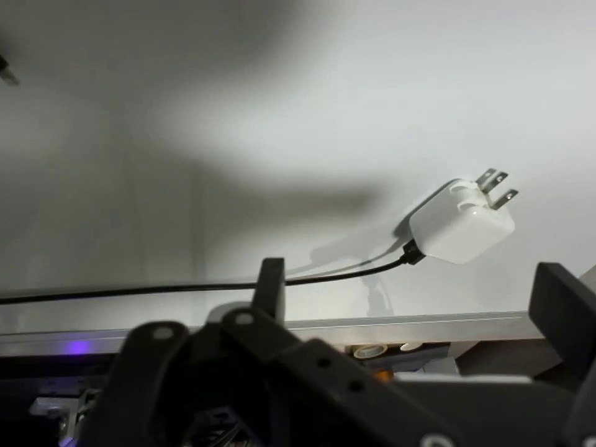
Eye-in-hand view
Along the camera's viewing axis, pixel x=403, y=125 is 0.22 meters out.
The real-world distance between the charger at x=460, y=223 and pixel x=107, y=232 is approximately 0.19 meters.
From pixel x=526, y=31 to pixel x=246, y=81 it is 0.12 meters.
